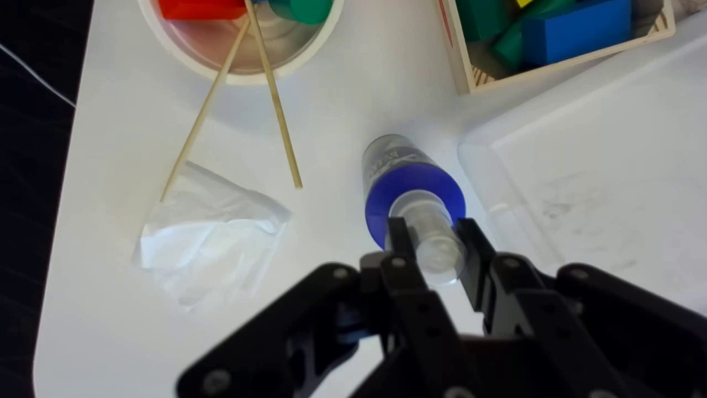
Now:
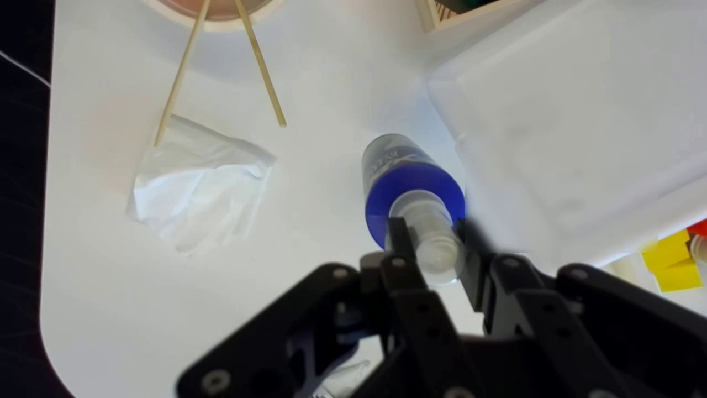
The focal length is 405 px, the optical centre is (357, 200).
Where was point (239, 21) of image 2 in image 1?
[263, 75]
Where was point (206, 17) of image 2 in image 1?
[230, 70]
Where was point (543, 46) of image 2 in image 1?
[588, 115]
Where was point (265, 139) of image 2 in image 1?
[282, 193]
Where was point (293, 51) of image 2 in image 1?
[317, 105]
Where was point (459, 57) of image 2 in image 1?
[495, 121]
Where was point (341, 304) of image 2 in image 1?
on the gripper
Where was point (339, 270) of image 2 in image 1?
on the gripper
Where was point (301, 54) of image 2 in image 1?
[326, 109]
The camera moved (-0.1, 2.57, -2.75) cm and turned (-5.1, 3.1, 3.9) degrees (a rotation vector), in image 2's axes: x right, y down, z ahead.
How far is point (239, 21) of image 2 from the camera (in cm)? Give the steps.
Match in image 1: (263, 75)
Lens distortion: small
Without the rotation = (263, 75) rotated by (5.1, -3.1, -3.9) degrees = (226, 40)
Parallax in y = 40 − 21 = 19 px
Pixels from centre = 40 − 200 = -160 px
Depth = (focal length × move down − pixels from centre × move ahead) / parallax = (405 × 2.57 − (-160) × (-2.75)) / 19 = (1040.85 − 440) / 19 = 600.85 / 19 = 31.6 cm
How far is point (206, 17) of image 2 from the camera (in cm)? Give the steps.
Match in image 1: (230, 70)
Lens distortion: small
Without the rotation = (230, 70) rotated by (5.1, -3.1, -3.9) degrees = (190, 36)
Parallax in y = 36 − 17 = 19 px
Pixels from centre = 36 − 200 = -164 px
Depth = (focal length × move down − pixels from centre × move ahead) / parallax = (405 × 2.57 − (-164) × (-2.75)) / 19 = (1040.85 − 451) / 19 = 589.85 / 19 = 31.0 cm
